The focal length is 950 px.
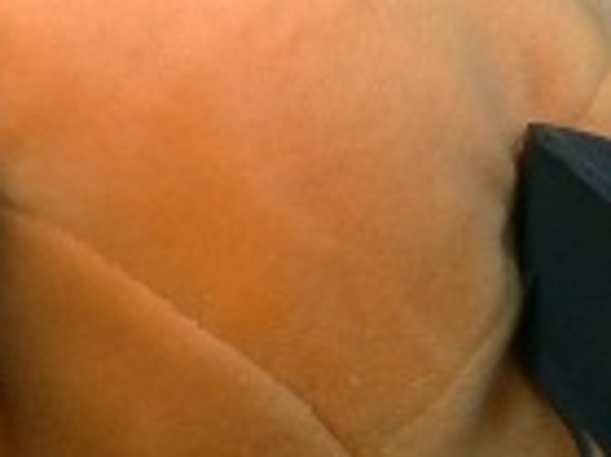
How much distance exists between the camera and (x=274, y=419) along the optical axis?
87mm

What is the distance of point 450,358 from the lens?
0.093 m

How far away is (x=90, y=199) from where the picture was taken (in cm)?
8.8

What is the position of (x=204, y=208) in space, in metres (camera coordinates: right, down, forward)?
(-0.009, -0.002, 0.088)

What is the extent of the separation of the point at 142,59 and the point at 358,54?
21 millimetres

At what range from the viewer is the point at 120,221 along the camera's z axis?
88mm

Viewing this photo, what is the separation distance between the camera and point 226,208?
0.088m

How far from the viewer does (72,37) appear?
9.0cm

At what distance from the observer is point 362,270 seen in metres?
0.090

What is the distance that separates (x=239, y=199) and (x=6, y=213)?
23mm

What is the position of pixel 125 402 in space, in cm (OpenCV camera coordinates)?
(-1.7, 1.6, 8.7)

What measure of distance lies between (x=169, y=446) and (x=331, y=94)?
3.6 cm

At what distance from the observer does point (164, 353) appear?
8.6 centimetres

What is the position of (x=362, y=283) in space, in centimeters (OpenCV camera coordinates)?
(0.5, 0.5, 9.0)

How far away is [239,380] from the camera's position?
0.283 ft

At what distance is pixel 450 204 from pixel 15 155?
4.2 centimetres

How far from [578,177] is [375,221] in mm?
18

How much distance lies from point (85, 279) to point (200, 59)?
0.077 feet
